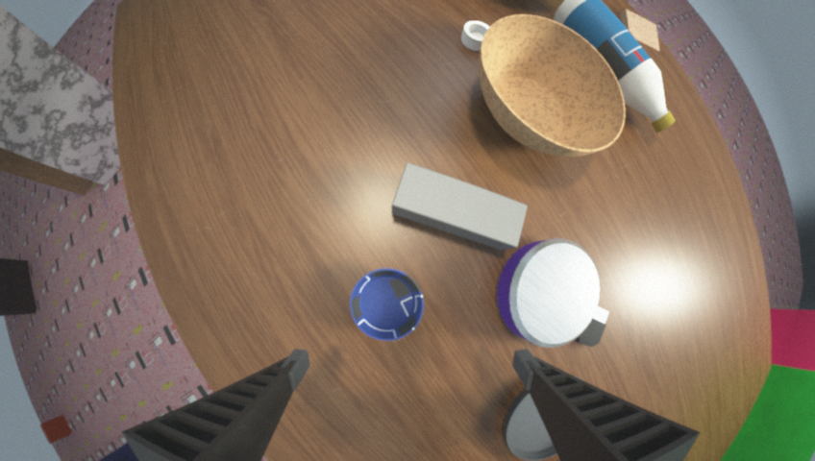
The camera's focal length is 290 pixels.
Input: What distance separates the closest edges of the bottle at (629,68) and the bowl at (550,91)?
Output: 0.050 meters
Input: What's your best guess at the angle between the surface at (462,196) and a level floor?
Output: 0 degrees
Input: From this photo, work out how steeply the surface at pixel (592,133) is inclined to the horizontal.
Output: 64 degrees
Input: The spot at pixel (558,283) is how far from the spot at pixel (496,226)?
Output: 0.066 meters
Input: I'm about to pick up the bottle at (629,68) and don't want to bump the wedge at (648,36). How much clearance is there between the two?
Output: 0.107 meters
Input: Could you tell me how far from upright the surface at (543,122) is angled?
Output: 90 degrees
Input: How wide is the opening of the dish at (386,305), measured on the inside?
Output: 0.050 meters
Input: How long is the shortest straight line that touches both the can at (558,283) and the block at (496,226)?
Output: 0.010 meters
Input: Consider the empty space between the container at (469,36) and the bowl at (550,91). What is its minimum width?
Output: 0.025 meters
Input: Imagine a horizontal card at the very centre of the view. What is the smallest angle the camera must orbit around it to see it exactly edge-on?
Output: 83 degrees
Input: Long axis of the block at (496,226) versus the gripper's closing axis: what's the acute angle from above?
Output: 18 degrees
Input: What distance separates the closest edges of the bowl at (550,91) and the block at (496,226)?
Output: 0.044 meters
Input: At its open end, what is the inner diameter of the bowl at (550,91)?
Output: 0.132 meters
